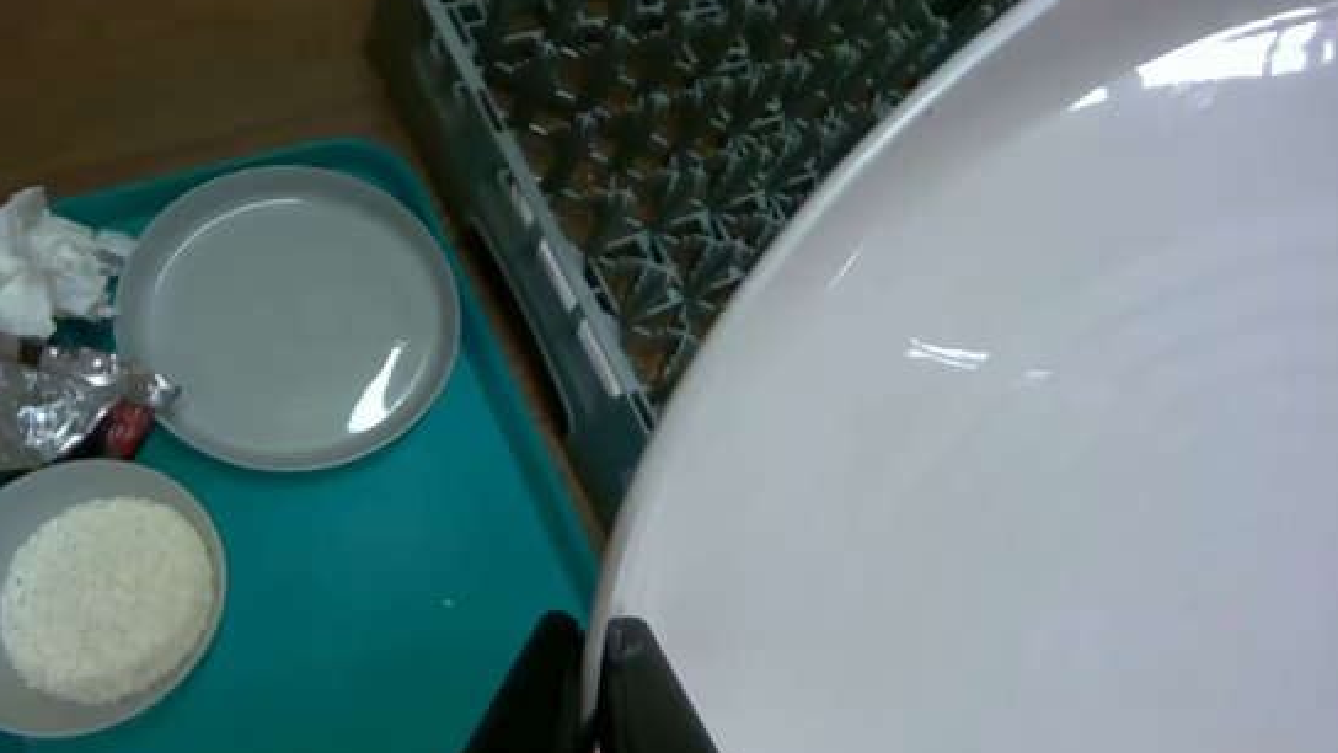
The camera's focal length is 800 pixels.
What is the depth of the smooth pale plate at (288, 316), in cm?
43.7
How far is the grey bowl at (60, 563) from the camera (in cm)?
37.0
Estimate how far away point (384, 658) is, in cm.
42.7
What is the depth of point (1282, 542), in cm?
13.8
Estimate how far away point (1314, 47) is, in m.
0.120
